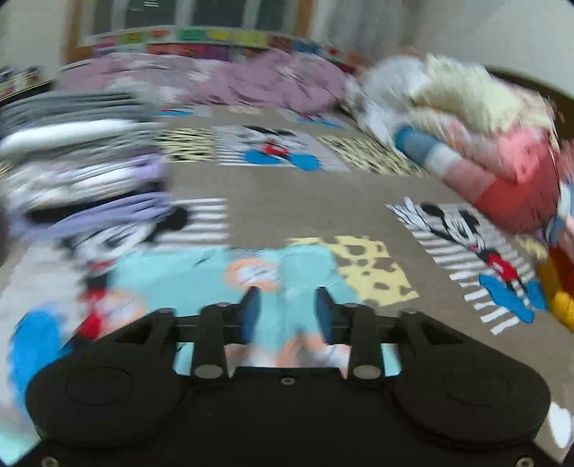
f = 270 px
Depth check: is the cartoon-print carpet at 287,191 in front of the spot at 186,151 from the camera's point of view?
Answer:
Yes
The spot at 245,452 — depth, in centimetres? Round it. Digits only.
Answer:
4
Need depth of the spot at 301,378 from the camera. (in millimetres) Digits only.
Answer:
62
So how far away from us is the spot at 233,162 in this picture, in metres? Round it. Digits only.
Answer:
0.54
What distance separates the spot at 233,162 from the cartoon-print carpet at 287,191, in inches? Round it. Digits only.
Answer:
6
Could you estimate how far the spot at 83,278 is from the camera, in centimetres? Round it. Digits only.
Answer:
23
